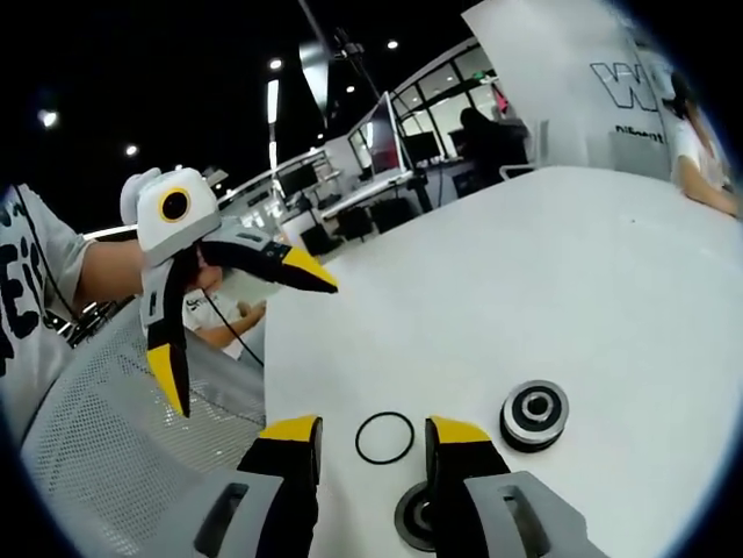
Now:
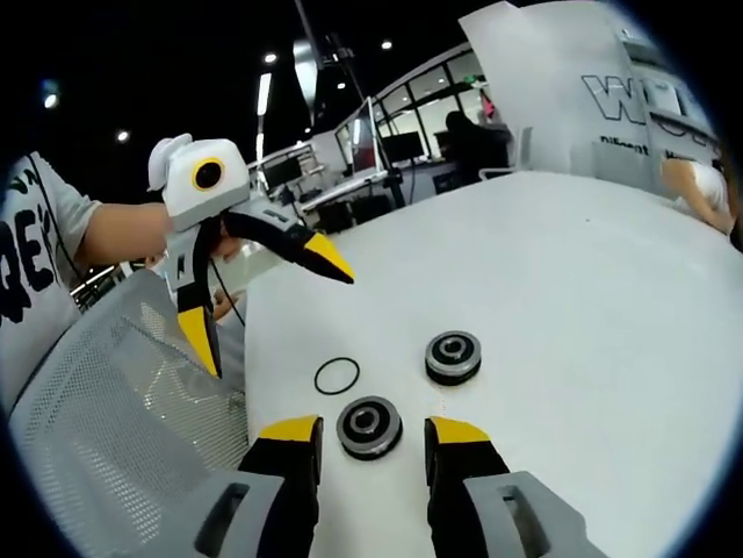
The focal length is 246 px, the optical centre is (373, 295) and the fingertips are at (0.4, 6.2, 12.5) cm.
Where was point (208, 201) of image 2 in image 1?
[179, 233]
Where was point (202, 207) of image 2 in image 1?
[174, 239]
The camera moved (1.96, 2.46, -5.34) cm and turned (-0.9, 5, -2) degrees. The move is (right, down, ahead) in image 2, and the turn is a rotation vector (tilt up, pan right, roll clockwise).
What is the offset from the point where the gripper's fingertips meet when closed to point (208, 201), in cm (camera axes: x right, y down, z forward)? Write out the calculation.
In image 1: (179, 233)
Lens distortion: too large to triangulate
Depth by eye ~ 15.2 cm
Right of the camera ~ -13.1 cm
Down from the camera ~ -7.4 cm
Offset = (right, down, depth) - fingertips = (-13.1, -7.4, 15.2) - (0.4, 6.2, 12.5) = (-13.5, -13.6, 2.7) cm
Would the fingertips close on that exact spot? no
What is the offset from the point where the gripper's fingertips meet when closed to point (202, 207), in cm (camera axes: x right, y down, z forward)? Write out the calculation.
In image 1: (174, 239)
Lens distortion: too large to triangulate
Depth by eye ~ 15.2 cm
Right of the camera ~ -13.7 cm
Down from the camera ~ -7.0 cm
Offset = (right, down, depth) - fingertips = (-13.7, -7.0, 15.2) - (0.4, 6.2, 12.5) = (-14.1, -13.2, 2.7) cm
Would the fingertips close on that exact spot? no
